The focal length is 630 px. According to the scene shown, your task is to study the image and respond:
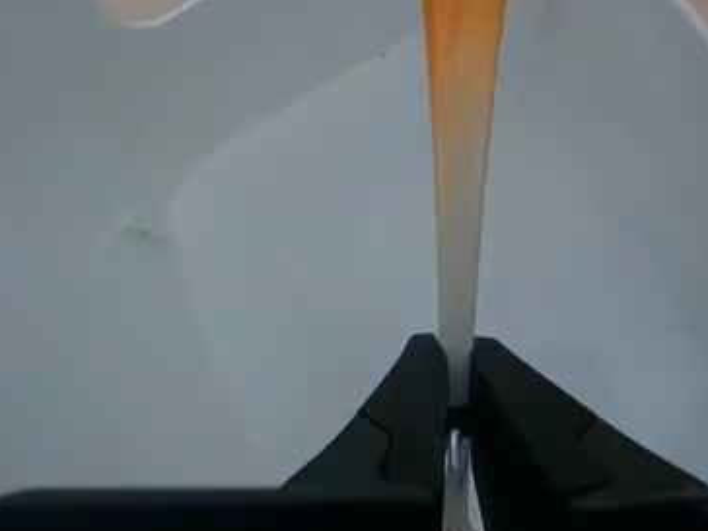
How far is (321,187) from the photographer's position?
0.179 metres

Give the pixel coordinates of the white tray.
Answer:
(32, 275)

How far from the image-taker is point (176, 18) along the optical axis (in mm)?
205

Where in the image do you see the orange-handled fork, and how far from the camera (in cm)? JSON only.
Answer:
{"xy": [461, 119], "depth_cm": 9.9}

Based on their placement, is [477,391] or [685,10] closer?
[477,391]

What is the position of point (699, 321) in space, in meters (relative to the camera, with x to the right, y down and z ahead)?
(0.083, 0.014, 0.145)

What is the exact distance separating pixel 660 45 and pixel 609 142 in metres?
0.030

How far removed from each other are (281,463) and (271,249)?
58mm

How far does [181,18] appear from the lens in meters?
0.205

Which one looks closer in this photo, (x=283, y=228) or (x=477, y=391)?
(x=477, y=391)

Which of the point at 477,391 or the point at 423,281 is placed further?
the point at 423,281

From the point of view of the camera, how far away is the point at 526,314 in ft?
0.515

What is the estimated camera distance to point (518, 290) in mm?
159

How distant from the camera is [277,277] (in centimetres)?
17.8

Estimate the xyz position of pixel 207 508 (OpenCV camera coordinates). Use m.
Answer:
(-0.008, 0.013, 0.035)

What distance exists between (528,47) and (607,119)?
3.0cm

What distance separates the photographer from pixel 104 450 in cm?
17.0

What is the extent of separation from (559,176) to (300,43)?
87mm

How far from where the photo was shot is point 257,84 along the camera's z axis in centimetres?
19.2
